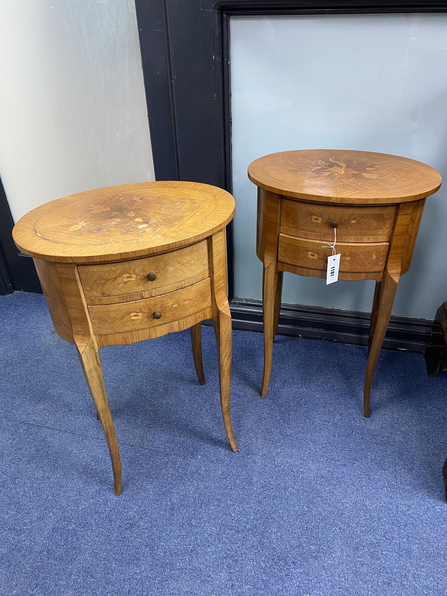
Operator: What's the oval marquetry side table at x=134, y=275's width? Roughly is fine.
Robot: I'd say 0.4 meters.
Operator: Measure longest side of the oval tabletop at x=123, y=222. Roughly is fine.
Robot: I'd guess 0.5 meters.
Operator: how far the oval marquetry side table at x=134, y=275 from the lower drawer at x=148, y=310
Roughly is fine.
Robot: Best guess: 0.1 meters.
